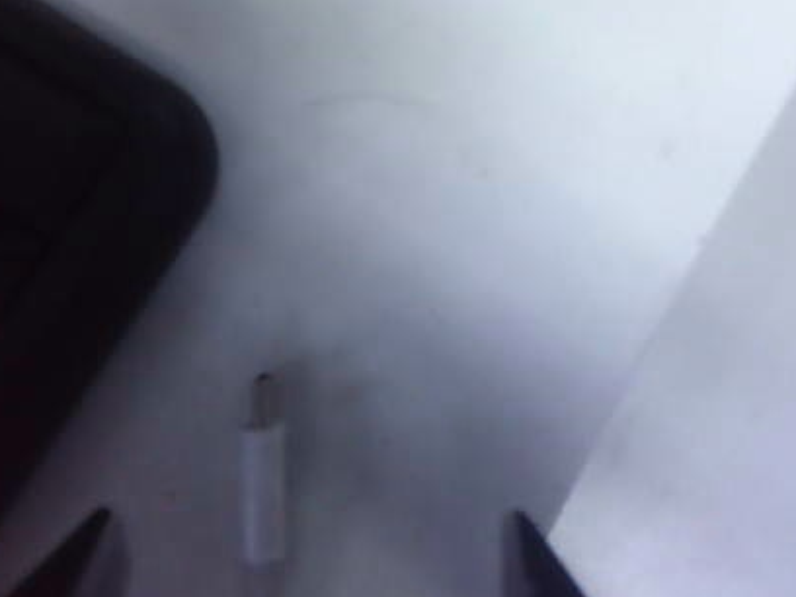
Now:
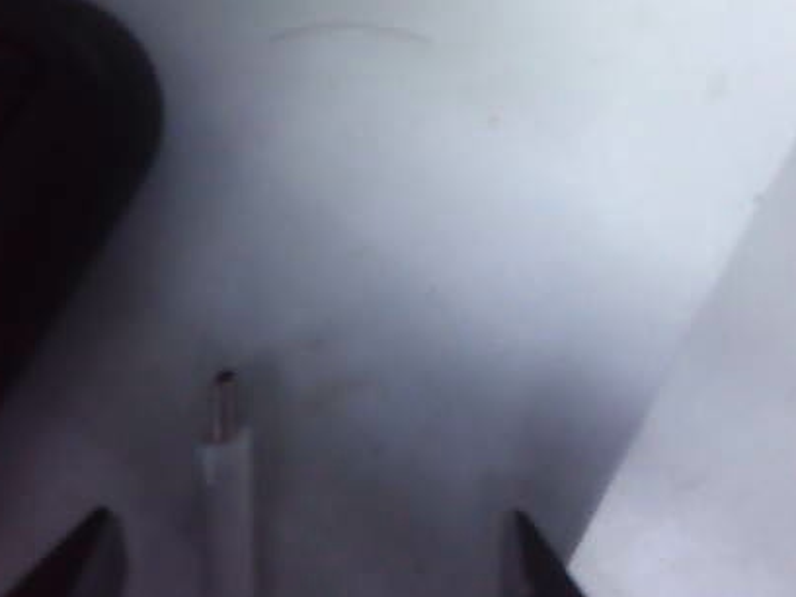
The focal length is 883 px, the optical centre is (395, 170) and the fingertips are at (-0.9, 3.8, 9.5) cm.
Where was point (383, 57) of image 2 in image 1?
[398, 121]
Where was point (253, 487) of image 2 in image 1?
[285, 472]
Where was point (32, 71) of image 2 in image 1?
[119, 131]
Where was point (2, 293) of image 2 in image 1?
[91, 305]
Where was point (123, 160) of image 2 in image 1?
[187, 202]
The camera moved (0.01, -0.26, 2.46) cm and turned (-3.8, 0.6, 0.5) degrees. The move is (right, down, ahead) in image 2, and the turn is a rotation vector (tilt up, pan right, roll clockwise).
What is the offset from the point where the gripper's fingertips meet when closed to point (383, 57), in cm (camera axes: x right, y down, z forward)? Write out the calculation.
Match in image 1: (398, 121)
Lens distortion: small
Corrected for the turn = (398, 121) rotated by (3.8, -0.6, -0.5) degrees = (388, 62)
Disparity in x = 388 - 383 = 5 px, too small to triangulate
Depth by eye ≈ 10.6 cm
Right of the camera = (x - centre x) × depth / focal length = (383 - 395) × 10.6 / 883 = -0.1 cm
Down from the camera = (y - centre y) × depth / focal length = (57 - 170) × 10.6 / 883 = -1.4 cm
From the fingertips = (right, down, depth) - fingertips = (-0.1, -1.4, 10.6) - (-0.9, 3.8, 9.5) = (0.8, -5.2, 1.1) cm
Between the fingers? no
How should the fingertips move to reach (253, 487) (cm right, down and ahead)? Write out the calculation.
Match in image 1: (285, 472)
Lens distortion: small
Corrected for the turn = (285, 472) rotated by (3.8, -0.6, -0.5) degrees = (280, 409)
Disparity in y = 409 - 487 = -78 px
Pixels from centre = 409 - 170 = 239 px
Depth = (focal length × move down - pixels from centre × move ahead) / disparity = (883 × (-0.26) - 239 × 2.46) / (-78) = (-229.58 - 587.94) / (-78) = -817.52 / (-78) = 10.5 cm
Right of the camera = (x - centre x) × depth / focal length = (253 - 395) × 10.5 / 883 = -1.7 cm
Down from the camera = (y - centre y) × depth / focal length = (487 - 170) × 10.5 / 883 = 3.8 cm
From the fingertips = (right, down, depth) - fingertips = (-1.7, 3.8, 10.5) - (-0.9, 3.8, 9.5) = (-0.8, 0.0, 1.0) cm
Between the fingers? maybe
